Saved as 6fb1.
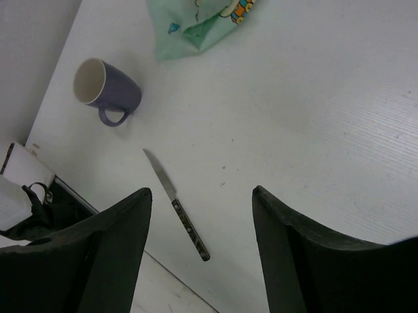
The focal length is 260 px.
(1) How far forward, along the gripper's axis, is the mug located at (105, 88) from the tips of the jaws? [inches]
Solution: ~11 in
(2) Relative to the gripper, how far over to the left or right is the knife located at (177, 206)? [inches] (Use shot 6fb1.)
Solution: left: 2 in
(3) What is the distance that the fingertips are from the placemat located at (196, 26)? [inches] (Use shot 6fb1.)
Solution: ~16 in
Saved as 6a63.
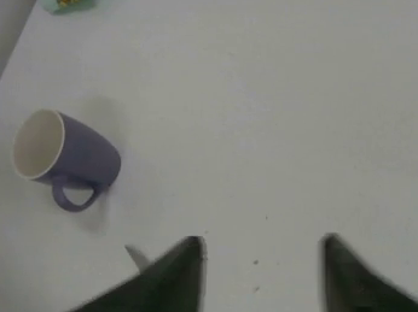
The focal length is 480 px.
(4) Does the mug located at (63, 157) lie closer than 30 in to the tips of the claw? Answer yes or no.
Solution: yes
